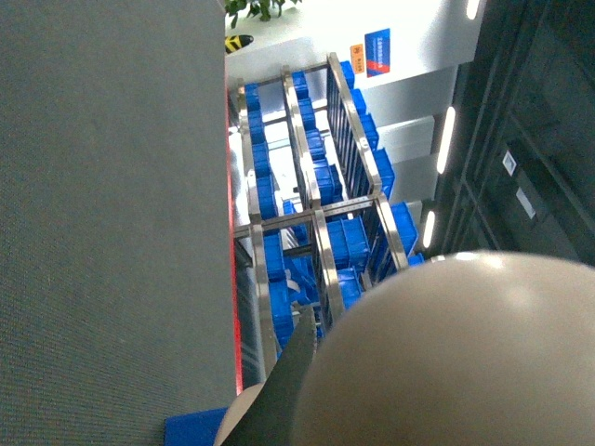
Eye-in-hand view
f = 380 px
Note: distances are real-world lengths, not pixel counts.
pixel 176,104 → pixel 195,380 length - 39.4 cm.
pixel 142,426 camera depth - 30.1 cm.
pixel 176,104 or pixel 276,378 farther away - Pixel 176,104.
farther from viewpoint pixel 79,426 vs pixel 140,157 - Pixel 140,157.
